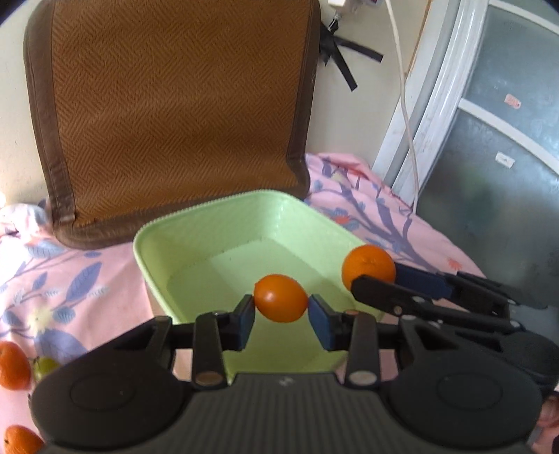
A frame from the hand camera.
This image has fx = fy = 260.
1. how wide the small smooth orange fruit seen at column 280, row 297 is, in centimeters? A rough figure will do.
~3 cm.
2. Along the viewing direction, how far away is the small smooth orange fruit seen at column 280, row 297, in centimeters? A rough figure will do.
~13 cm.
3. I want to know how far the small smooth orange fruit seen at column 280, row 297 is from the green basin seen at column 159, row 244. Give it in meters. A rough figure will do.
~0.12 m.
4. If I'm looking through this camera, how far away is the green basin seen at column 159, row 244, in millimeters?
~193 mm.
